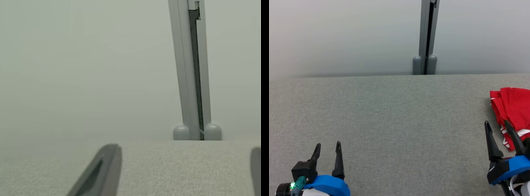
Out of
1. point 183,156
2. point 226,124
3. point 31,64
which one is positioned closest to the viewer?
point 183,156

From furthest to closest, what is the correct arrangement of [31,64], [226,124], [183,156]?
[31,64] > [226,124] > [183,156]

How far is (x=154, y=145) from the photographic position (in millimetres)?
451

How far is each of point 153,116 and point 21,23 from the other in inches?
13.28

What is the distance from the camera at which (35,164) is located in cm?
44.8

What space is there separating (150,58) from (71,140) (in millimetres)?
301

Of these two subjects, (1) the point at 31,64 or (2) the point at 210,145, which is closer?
(2) the point at 210,145

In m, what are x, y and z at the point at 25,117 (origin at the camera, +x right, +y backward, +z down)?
(-0.255, -0.869, 0.050)

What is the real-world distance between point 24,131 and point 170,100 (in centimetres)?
39.4

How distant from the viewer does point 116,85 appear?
75.5 cm

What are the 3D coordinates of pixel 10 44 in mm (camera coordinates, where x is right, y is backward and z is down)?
(-258, -799, -115)

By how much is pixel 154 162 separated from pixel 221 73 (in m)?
0.349

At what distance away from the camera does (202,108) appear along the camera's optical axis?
724 millimetres

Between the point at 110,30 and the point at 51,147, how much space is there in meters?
0.307

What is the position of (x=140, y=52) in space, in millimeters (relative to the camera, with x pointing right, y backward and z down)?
(22, -710, -94)

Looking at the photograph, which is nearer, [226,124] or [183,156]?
[183,156]

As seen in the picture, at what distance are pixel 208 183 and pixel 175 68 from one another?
0.398 meters

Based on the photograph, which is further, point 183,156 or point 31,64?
point 31,64

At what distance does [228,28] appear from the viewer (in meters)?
0.638

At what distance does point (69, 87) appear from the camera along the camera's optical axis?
2.609 ft

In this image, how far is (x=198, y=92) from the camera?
723 millimetres

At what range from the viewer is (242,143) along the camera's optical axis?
42.3cm

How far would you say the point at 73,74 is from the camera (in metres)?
0.780
